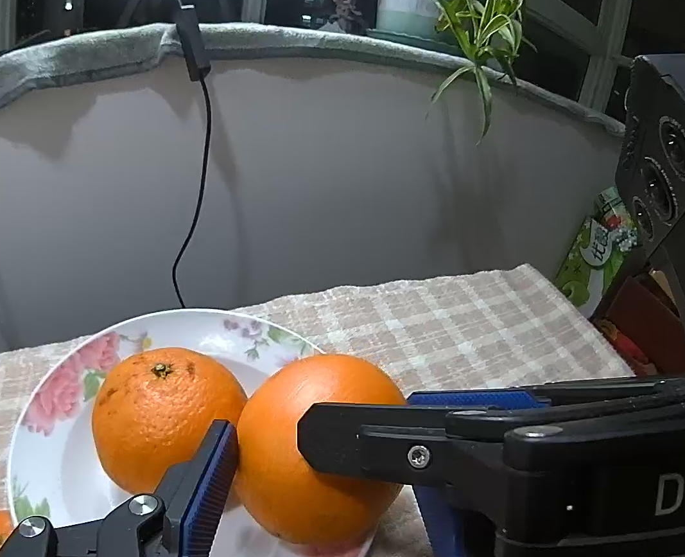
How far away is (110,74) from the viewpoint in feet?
0.843

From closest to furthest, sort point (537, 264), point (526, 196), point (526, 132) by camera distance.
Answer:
point (526, 132), point (526, 196), point (537, 264)

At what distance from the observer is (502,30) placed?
0.259 m

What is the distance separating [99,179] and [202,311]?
0.664ft

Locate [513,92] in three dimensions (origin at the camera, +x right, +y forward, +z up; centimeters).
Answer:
(22.0, 43.8, 24.4)

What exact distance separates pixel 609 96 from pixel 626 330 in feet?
4.651

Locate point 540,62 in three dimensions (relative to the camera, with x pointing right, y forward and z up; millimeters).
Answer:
(811, 1307, 909)

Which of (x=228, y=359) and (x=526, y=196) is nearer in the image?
(x=228, y=359)

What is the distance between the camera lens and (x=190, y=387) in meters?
0.142

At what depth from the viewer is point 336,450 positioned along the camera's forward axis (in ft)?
0.284

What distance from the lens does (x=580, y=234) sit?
2.235 feet

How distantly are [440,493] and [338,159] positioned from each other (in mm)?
377

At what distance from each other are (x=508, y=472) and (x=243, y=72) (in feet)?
1.179

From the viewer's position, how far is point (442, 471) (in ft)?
0.212

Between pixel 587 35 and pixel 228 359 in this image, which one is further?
pixel 587 35

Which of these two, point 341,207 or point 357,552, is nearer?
point 357,552

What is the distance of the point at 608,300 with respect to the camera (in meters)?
0.651

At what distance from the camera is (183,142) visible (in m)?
0.329

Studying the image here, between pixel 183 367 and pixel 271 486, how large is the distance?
0.070m

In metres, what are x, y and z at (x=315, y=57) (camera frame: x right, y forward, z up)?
(-0.022, 0.329, 0.208)

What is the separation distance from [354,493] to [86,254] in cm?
36.5

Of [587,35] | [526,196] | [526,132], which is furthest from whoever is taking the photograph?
[587,35]

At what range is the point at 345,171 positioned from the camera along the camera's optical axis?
422 mm
